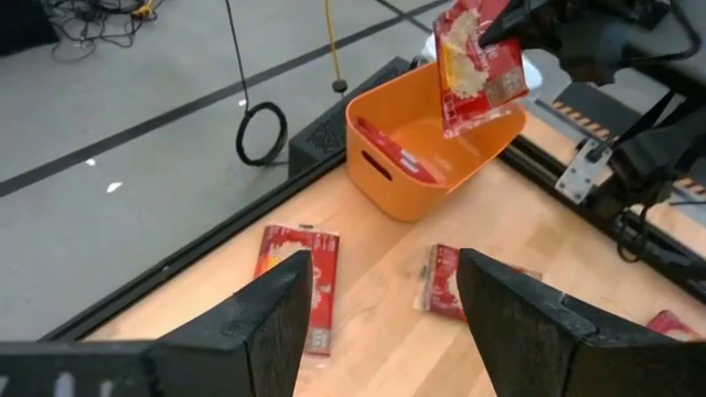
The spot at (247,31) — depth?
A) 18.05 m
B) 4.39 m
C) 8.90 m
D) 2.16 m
D) 2.16 m
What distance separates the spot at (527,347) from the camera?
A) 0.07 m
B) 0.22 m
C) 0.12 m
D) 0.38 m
A) 0.07 m
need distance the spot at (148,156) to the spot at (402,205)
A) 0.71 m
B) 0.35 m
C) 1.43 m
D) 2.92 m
C) 1.43 m
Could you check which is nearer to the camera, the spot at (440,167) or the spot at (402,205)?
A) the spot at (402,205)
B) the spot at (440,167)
A) the spot at (402,205)
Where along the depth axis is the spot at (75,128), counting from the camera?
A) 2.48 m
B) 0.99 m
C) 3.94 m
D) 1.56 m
D) 1.56 m
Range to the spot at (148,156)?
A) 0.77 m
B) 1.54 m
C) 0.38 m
B) 1.54 m
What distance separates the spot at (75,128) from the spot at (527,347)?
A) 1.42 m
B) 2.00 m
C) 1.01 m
B) 2.00 m
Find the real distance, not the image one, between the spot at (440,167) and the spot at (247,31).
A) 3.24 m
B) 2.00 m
B) 2.00 m
